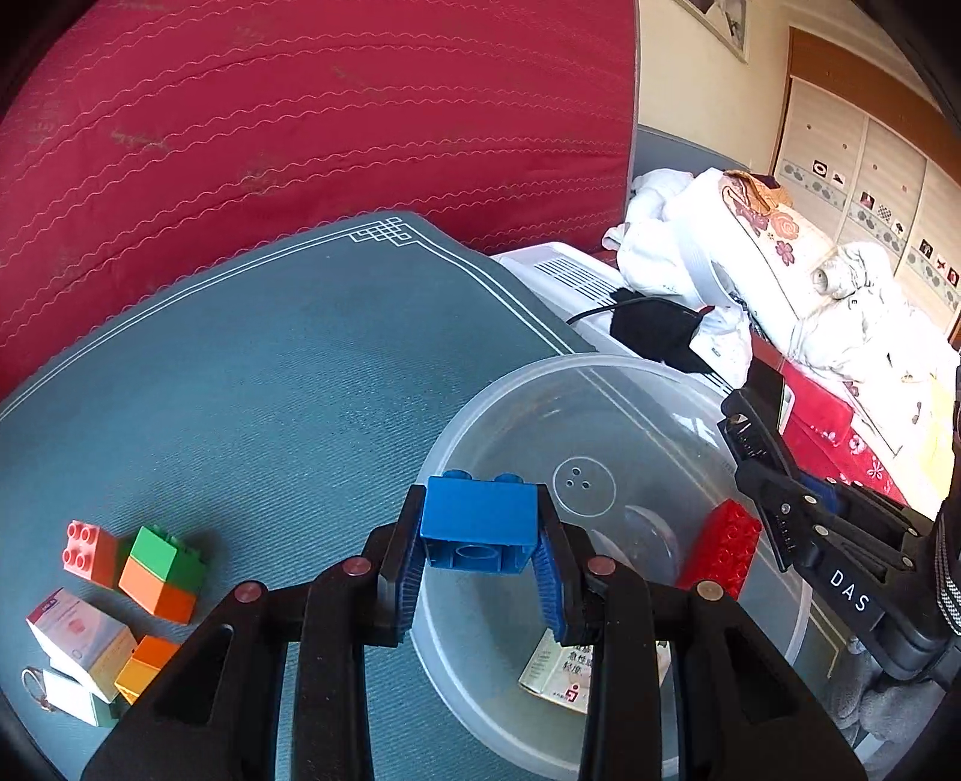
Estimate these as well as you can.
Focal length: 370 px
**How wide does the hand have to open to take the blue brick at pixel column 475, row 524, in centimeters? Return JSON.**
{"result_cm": 3.1}

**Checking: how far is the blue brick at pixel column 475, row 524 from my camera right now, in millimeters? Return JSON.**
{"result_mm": 94}

